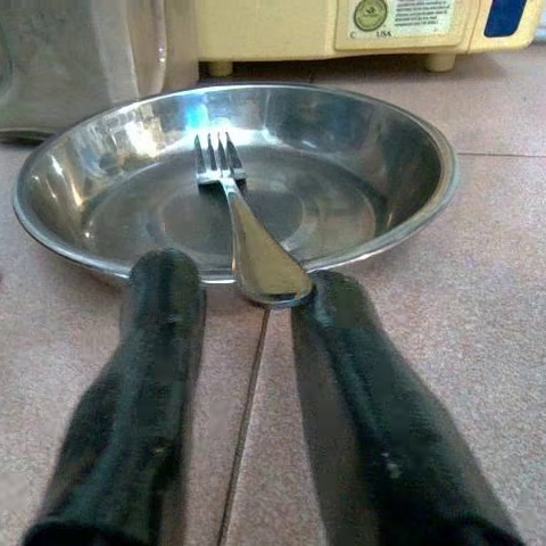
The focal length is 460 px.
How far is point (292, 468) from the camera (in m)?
0.111
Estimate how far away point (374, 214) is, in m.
0.179
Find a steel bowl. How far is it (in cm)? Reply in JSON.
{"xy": [60, 171], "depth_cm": 19.1}
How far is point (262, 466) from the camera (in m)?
0.112
